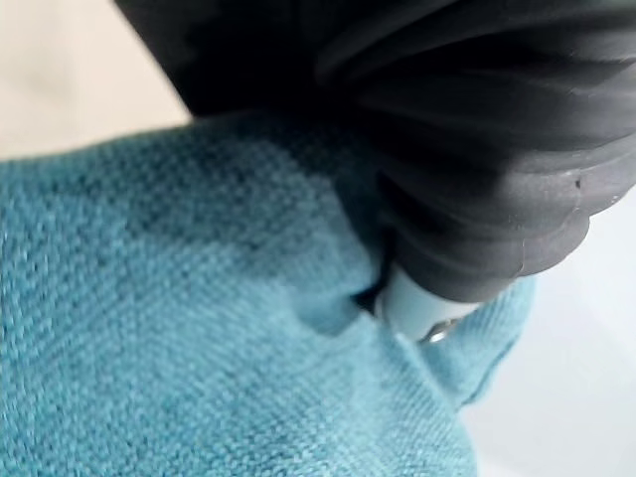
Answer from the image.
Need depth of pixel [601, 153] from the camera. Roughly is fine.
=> about 6 centimetres
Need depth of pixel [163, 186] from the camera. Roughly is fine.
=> about 7 centimetres
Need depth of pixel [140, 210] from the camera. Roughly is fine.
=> about 7 centimetres
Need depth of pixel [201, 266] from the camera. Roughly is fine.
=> about 8 centimetres
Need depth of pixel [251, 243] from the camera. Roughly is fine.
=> about 8 centimetres
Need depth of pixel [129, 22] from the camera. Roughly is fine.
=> about 7 centimetres
